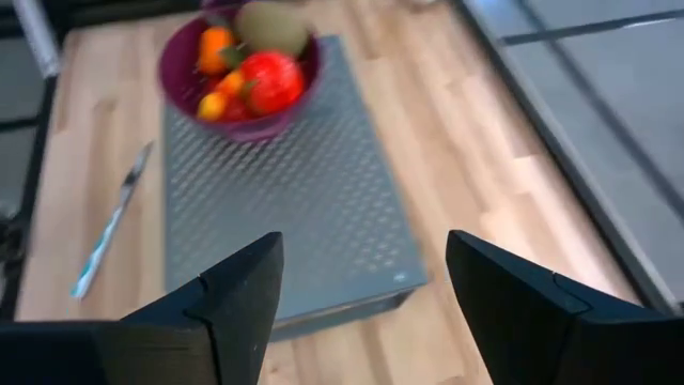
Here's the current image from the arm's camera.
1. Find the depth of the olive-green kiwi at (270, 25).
0.321 metres
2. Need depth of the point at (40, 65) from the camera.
0.585 metres
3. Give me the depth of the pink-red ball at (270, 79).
0.284 metres
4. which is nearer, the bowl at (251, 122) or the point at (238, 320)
the point at (238, 320)
